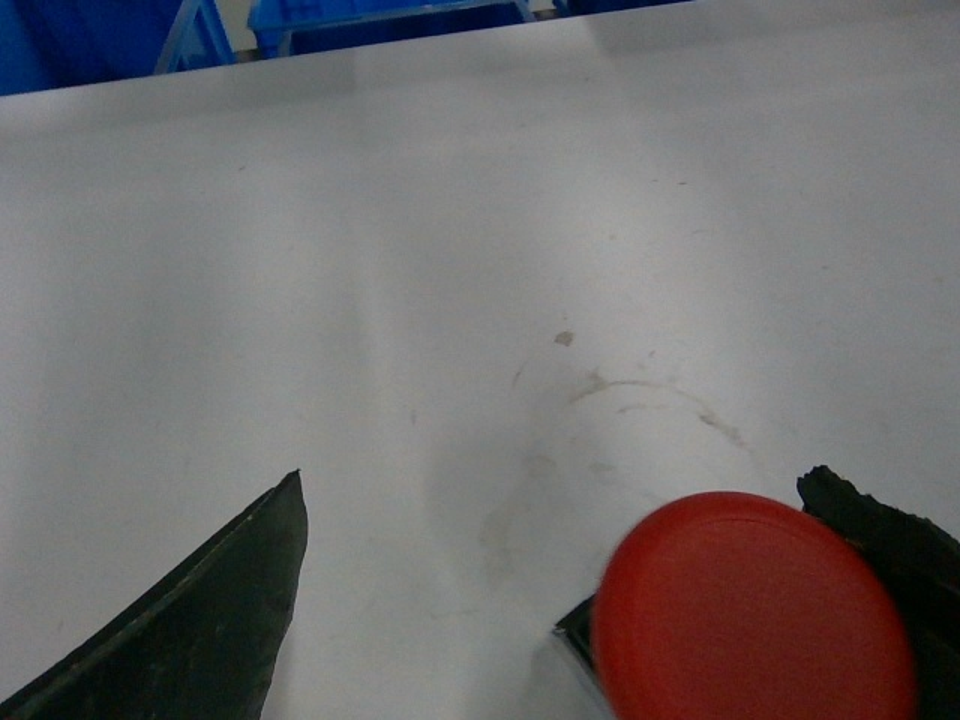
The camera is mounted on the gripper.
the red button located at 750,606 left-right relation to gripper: Right.
